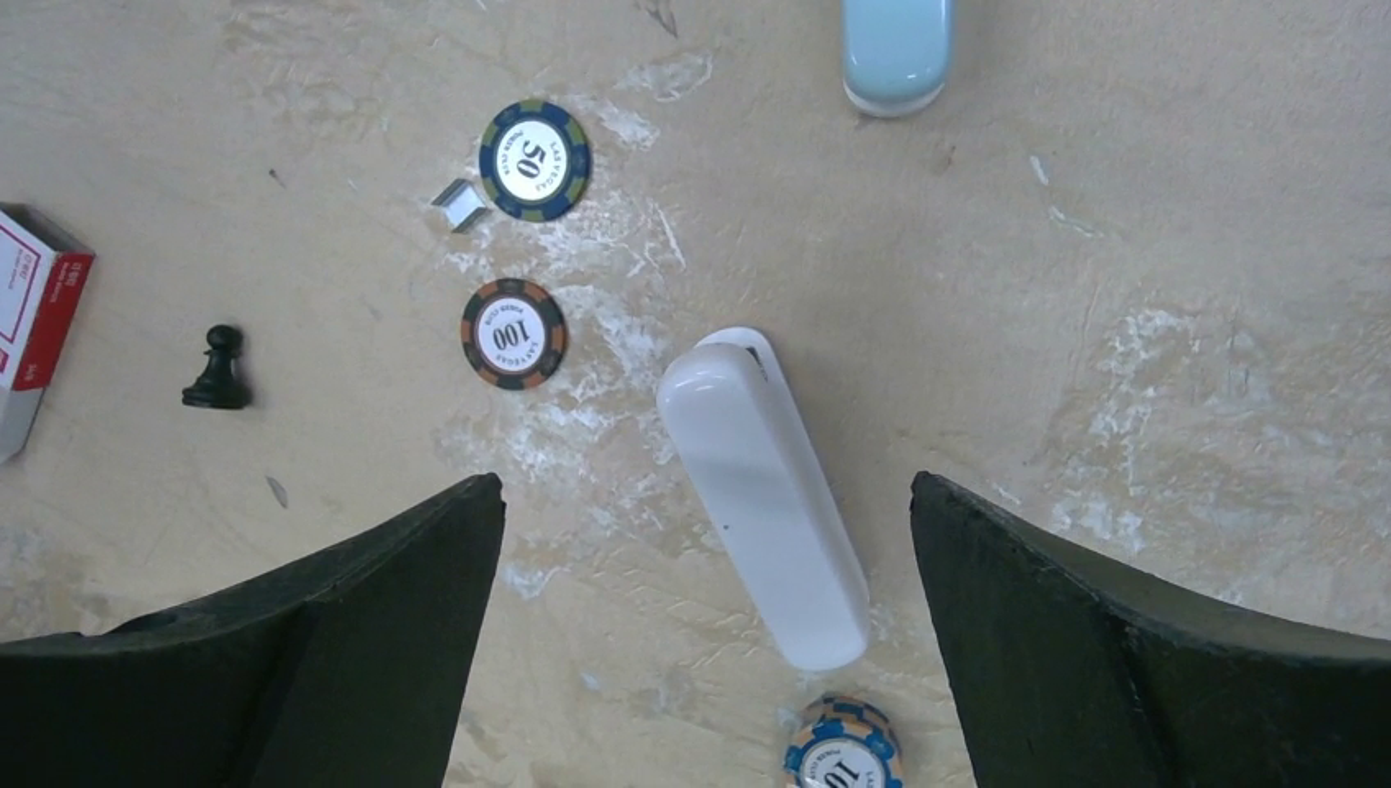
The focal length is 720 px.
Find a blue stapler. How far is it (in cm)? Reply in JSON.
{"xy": [896, 32], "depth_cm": 17.6}
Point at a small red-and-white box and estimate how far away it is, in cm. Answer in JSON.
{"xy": [45, 261], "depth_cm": 27.7}
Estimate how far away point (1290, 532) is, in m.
0.211
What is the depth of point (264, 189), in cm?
26.7
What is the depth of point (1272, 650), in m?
0.060
